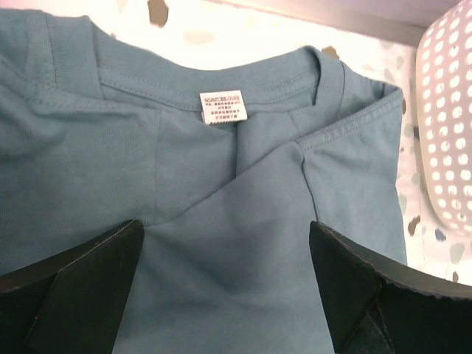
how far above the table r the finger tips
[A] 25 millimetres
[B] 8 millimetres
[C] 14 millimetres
[A] 25 millimetres
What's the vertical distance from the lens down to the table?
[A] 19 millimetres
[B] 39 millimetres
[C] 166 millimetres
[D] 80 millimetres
[C] 166 millimetres
